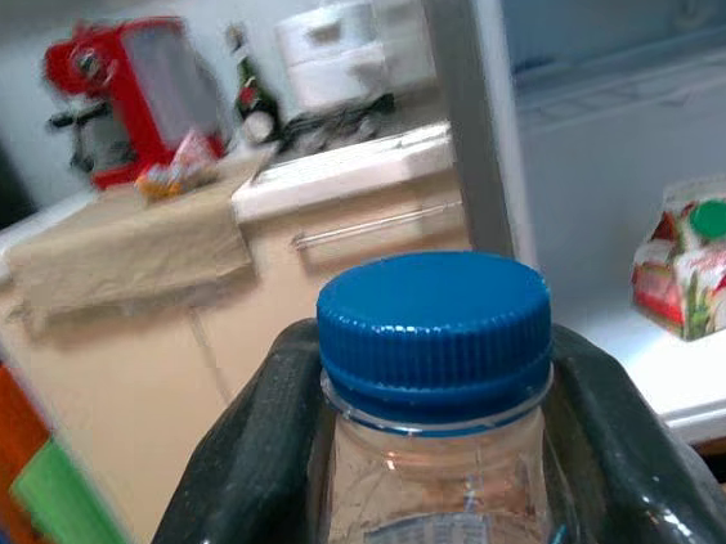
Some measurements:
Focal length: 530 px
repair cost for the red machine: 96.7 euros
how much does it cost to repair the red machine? 96.7 euros
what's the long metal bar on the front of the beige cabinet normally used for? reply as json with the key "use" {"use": "pulling it open"}
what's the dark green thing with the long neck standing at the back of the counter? it's a glass bottle.
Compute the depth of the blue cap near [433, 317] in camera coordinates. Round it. 0.06 m.
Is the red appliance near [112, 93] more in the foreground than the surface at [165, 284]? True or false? False.
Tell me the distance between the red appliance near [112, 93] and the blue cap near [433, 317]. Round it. 1.03 m.
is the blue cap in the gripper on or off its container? on, closed
